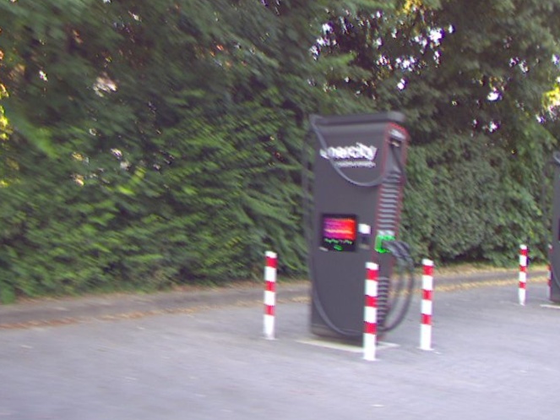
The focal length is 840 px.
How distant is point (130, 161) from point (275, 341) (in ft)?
12.6

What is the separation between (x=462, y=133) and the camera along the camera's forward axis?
18.8 meters

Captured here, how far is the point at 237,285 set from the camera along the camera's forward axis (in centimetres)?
1269

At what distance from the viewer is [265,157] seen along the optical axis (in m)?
13.9

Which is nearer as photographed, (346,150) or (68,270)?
(346,150)

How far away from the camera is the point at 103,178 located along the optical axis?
10.9m

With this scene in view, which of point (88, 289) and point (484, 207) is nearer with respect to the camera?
point (88, 289)

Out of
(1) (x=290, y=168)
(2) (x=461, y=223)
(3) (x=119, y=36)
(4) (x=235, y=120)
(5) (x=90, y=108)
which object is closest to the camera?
(5) (x=90, y=108)

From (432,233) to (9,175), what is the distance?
34.3 feet

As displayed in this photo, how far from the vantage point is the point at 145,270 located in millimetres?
11924

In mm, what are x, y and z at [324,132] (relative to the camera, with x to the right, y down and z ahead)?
(440, -794, 9287)

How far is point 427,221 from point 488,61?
319cm

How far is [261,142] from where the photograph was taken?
44.9 feet

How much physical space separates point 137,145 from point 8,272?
7.93 feet

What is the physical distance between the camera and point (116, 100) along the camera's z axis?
36.9ft

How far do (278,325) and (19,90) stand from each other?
4.19 m

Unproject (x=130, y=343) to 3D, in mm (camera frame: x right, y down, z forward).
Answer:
(-1435, 1247, 8049)

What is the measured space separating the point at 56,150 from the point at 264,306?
3.45 metres

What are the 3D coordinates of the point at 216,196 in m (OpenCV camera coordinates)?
(-0.92, -0.18, 12.17)

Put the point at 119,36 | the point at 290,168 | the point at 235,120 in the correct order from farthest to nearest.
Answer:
the point at 290,168
the point at 235,120
the point at 119,36

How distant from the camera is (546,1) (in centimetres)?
1783

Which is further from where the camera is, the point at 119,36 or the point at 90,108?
the point at 119,36

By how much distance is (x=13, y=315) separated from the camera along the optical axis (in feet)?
28.9
